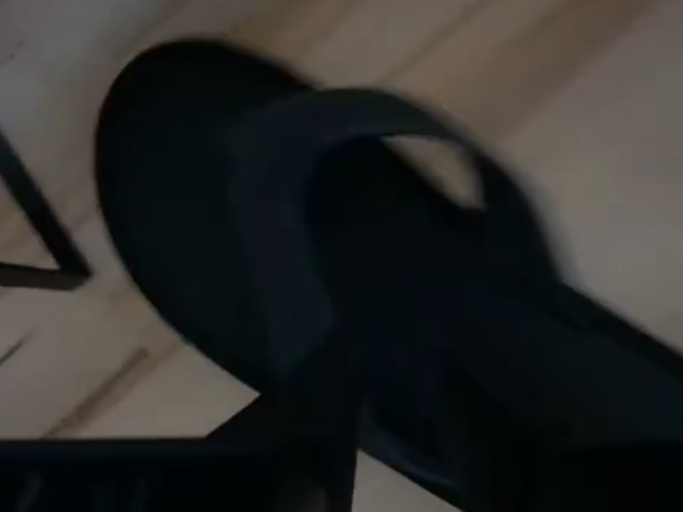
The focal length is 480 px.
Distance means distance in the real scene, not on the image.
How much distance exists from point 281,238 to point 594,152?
12.8 cm

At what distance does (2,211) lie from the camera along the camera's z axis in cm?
21.1

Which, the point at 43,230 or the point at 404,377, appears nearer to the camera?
the point at 404,377

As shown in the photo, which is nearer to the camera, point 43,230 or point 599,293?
point 599,293

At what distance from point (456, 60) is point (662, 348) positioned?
139mm

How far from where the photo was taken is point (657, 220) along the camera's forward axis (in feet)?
0.598

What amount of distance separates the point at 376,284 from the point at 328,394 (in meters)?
0.118

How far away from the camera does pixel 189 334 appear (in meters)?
0.193

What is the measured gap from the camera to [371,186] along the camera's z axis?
19.3 cm

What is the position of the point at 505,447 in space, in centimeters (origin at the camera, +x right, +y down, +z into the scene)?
(2.2, 2.6, 6.5)

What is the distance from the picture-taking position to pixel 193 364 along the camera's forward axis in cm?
19.5

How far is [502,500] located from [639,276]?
14.8 centimetres

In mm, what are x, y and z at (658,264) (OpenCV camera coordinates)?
(122, 3, 180)

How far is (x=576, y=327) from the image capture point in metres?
0.178

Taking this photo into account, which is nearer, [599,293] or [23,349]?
[599,293]

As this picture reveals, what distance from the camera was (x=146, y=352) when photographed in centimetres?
19.7

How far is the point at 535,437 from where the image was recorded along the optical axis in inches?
2.28

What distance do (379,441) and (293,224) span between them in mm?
87

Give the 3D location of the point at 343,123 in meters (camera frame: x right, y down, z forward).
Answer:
(0.001, -0.053, 0.193)

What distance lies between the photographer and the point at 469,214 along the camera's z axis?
0.188m

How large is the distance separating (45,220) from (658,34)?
10.51 inches
